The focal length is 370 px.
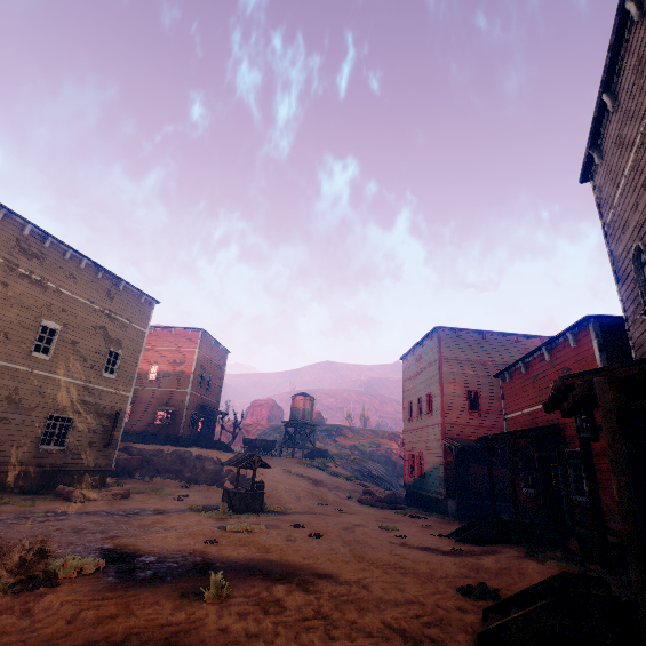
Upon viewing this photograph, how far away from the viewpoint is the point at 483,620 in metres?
6.29

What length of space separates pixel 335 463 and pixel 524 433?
1048 inches

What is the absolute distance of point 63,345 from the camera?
17334 mm

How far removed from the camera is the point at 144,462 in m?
25.8

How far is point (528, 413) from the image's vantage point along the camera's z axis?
622 inches

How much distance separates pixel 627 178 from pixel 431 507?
67.6ft

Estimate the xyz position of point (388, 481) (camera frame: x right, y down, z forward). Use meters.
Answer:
(6.83, 16.83, 39.35)

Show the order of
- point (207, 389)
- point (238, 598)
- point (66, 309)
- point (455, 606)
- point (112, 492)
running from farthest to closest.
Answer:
point (207, 389), point (66, 309), point (112, 492), point (455, 606), point (238, 598)

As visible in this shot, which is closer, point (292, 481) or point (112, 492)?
point (112, 492)

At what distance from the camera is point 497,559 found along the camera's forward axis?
33.0ft

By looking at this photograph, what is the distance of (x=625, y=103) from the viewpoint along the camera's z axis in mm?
8266

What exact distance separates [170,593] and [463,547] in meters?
9.51

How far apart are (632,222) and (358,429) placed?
52.6 m

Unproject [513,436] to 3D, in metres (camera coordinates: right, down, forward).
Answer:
(6.75, 4.01, 13.33)

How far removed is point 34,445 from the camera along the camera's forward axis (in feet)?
52.3

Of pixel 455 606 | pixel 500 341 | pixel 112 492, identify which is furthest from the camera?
pixel 500 341

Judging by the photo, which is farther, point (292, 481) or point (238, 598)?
point (292, 481)

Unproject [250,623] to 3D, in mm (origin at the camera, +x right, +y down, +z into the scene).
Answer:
(-1043, 4308, 5274)

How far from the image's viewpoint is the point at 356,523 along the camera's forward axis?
15.0 metres

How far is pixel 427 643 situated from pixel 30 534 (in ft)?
31.8

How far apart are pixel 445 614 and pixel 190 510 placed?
11545mm

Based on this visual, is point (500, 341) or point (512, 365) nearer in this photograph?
point (512, 365)

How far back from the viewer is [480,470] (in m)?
21.6
